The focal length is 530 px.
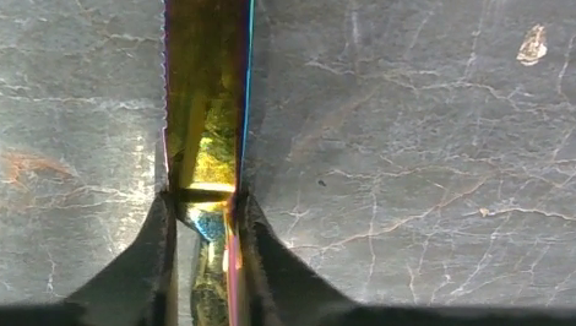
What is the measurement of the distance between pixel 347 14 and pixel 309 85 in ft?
0.06

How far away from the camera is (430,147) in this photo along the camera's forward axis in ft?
0.47

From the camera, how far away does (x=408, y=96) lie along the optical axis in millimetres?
131

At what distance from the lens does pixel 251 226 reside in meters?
0.12

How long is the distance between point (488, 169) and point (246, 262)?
85 mm

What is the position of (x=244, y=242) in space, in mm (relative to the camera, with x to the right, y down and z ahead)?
(-9, 16, 109)

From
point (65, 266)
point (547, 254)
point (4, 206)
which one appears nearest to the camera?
point (4, 206)

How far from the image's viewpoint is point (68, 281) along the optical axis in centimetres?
16.9

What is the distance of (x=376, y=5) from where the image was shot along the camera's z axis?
0.11 m

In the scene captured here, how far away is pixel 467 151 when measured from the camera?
147mm

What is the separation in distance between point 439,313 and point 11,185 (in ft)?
0.43

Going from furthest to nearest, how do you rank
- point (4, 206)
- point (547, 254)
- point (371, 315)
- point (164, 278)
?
point (547, 254) > point (4, 206) > point (164, 278) > point (371, 315)

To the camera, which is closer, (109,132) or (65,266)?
(109,132)

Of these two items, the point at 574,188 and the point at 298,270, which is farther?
the point at 574,188

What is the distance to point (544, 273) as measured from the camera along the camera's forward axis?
0.639 ft

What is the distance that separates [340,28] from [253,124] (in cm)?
3.2

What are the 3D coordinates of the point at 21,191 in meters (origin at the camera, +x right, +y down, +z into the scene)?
(-0.073, 0.008, 0.137)

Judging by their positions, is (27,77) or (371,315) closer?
(371,315)

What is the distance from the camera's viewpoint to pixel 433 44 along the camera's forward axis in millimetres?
121

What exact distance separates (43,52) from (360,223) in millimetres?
101

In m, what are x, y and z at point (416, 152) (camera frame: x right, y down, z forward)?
(0.033, -0.003, 0.145)

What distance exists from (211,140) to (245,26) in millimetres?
28

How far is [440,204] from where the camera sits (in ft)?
0.53
